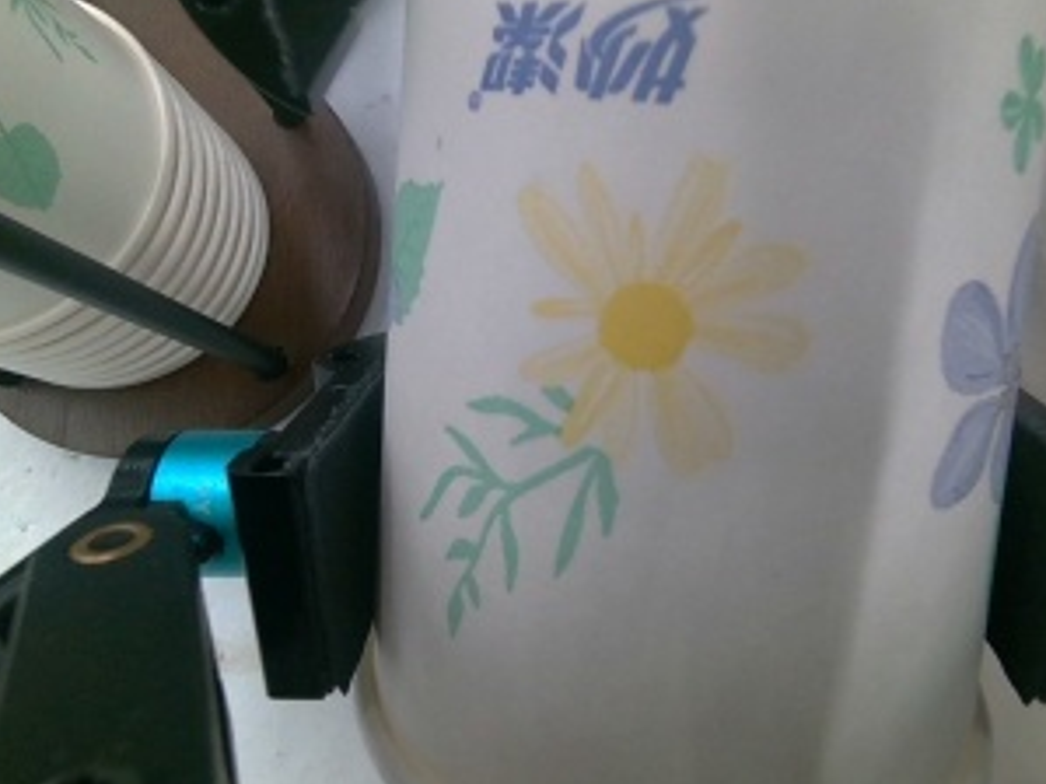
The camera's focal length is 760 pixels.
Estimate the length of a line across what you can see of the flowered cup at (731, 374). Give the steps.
Physical size ~ 4.7 cm
Edge pixels: (389, 352), (1011, 392)
Size in pixels = sqrt((1011 - 389)**2 + (392 - 352)**2) = 623 px
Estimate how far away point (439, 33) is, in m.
0.053
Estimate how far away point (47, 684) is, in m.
0.043
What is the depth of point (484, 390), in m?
0.053
